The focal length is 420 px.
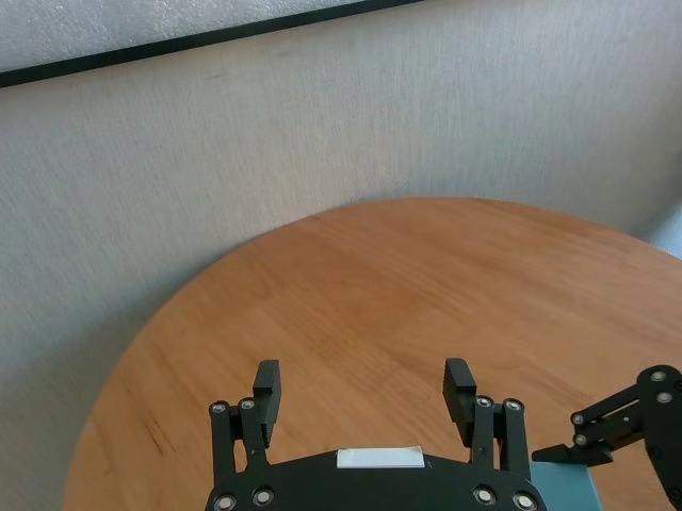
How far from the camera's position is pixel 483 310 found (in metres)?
0.406

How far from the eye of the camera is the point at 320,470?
4.18 inches

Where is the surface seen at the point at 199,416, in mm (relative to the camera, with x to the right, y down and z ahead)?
(-115, 132, 351)

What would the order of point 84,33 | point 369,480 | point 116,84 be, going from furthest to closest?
point 116,84 > point 84,33 > point 369,480

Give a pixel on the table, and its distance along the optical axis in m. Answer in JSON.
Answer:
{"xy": [352, 278], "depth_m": 0.471}

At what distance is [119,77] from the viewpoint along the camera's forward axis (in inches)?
16.04

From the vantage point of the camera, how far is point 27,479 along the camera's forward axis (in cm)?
59.3

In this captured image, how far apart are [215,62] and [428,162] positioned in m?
0.340

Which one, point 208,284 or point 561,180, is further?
point 561,180

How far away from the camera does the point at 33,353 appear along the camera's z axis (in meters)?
0.511

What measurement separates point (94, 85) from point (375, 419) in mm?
404

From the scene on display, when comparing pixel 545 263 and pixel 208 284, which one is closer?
pixel 545 263

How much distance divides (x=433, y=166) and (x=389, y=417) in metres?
0.430

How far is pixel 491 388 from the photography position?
0.337 metres

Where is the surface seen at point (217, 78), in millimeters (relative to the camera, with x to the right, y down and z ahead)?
(-128, -196, 449)

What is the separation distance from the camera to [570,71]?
0.677 metres

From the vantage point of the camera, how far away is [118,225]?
48.0 cm

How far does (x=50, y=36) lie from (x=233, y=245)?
0.948ft
